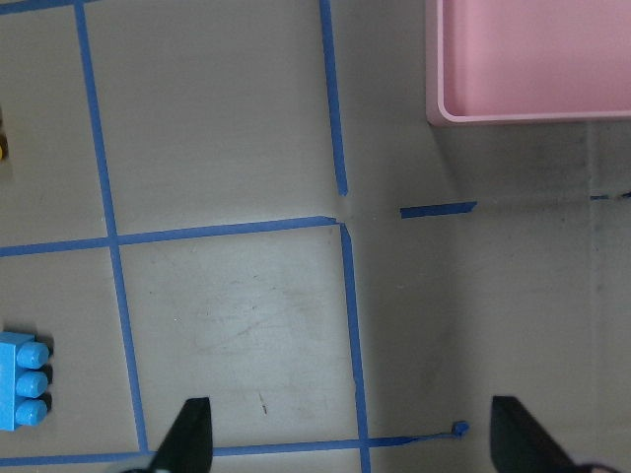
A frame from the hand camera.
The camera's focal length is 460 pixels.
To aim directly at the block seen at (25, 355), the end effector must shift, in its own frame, down.
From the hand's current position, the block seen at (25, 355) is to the left.
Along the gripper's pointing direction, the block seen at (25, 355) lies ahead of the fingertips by 29.5 centimeters.
